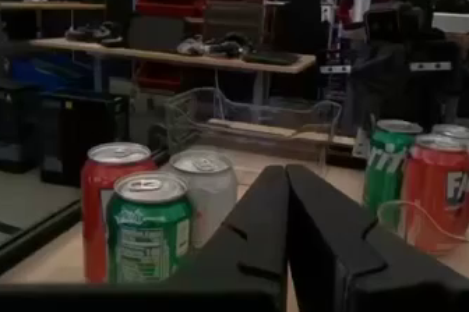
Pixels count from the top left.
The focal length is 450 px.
Which way along the image's horizontal axis does the silver-white can at (x=200, y=166) need to go to meet the red can at (x=116, y=159)? Reply with left or right.

left

Is the gripper positioned right of where the green can at (x=150, y=209) is?

Yes

which way does the green can at (x=150, y=209) move in the image to get to the red can at (x=116, y=159), up or down?

up

